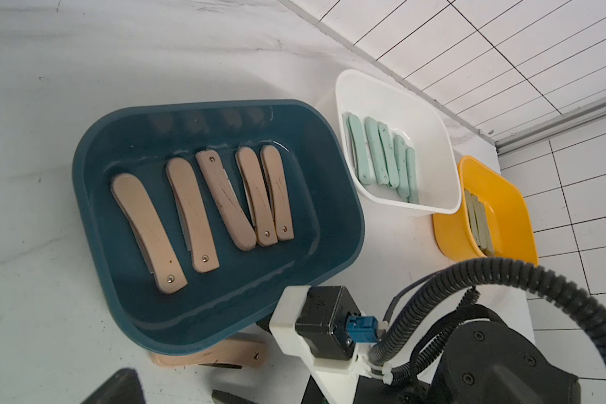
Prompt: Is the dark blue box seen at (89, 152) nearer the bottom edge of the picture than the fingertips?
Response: No.

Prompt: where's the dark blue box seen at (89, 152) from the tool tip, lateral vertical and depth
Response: 13.8 cm left, 0.3 cm up and 14.8 cm forward.

